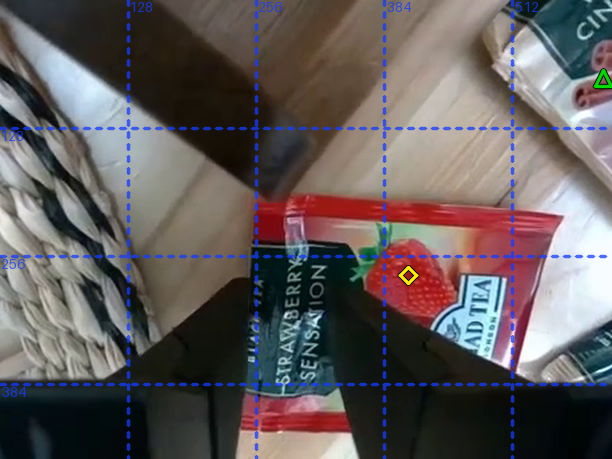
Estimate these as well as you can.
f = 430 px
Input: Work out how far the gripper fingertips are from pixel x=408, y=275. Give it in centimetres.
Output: approx. 2.9cm
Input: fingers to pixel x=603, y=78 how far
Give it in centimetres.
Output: approx. 8.4cm
